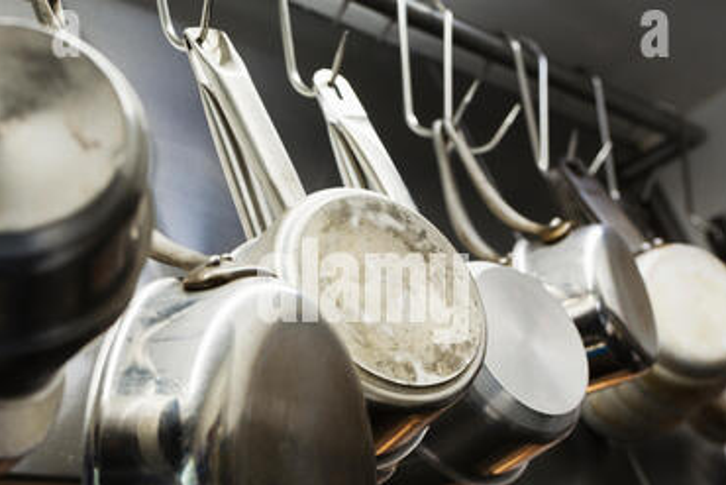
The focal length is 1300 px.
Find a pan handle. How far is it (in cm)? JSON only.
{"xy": [242, 132], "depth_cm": 89.1}
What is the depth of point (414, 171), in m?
1.22
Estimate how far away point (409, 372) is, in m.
0.80
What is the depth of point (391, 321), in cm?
82.0
